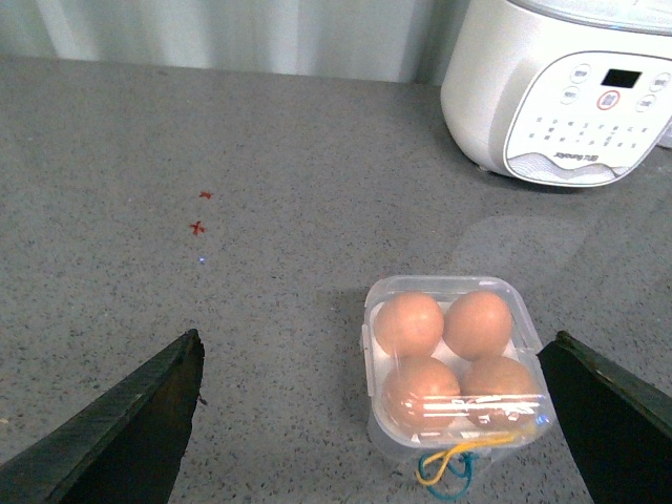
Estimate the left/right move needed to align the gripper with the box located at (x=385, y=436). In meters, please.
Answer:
Right: 0.02 m
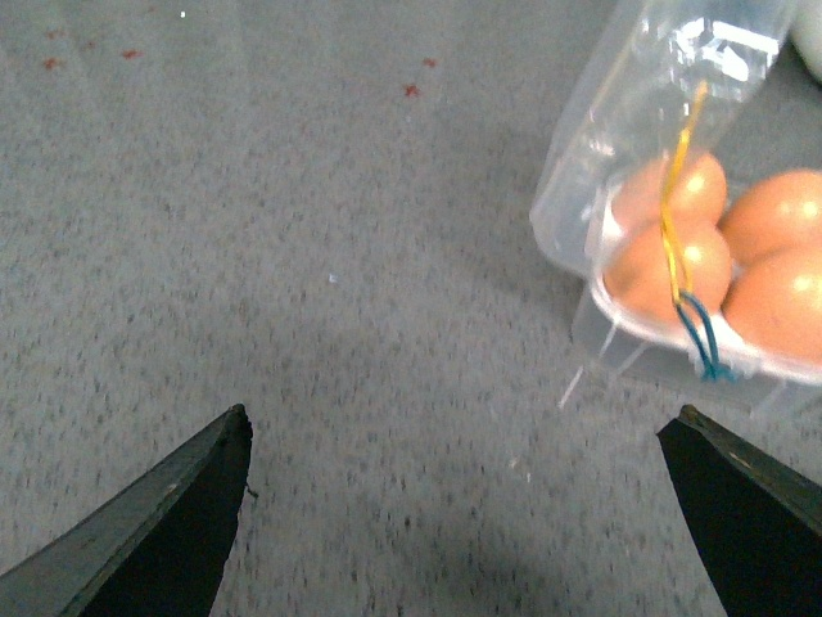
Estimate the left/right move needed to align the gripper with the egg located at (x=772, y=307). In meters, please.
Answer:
Right: 0.12 m
